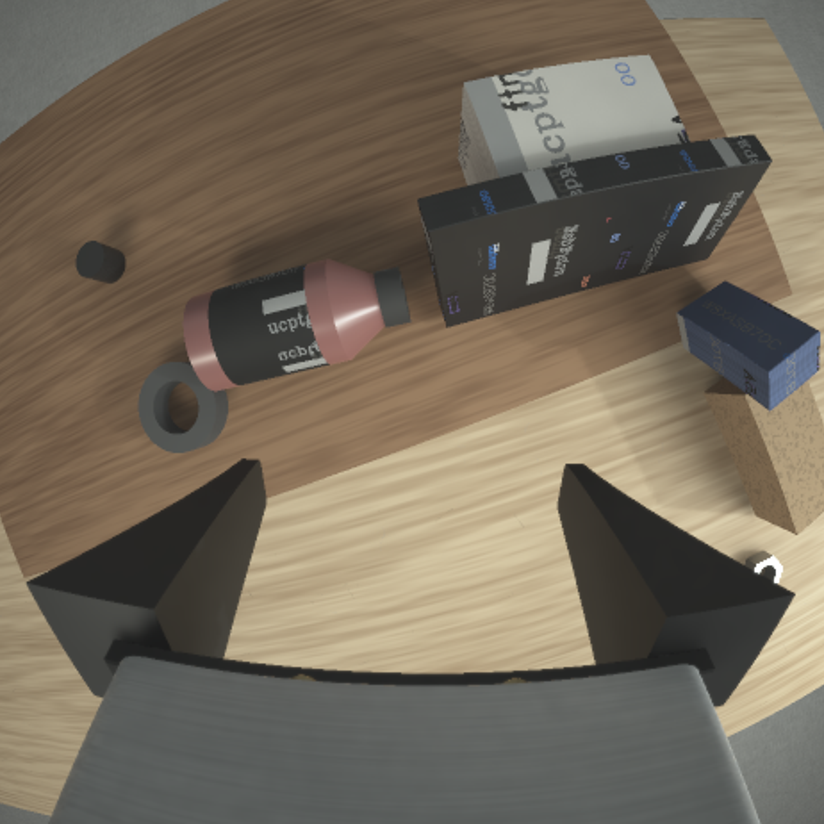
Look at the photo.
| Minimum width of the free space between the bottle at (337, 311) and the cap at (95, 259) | 78 millimetres |
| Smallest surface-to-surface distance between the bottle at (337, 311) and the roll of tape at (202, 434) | 6 millimetres |
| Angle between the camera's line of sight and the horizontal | 85 deg |
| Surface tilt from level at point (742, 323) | 58 deg |
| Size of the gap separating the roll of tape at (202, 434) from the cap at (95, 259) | 75 millimetres |
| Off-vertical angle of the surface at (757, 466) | 0 deg |
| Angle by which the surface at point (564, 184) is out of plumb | 72 deg |
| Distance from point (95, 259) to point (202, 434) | 134 millimetres |
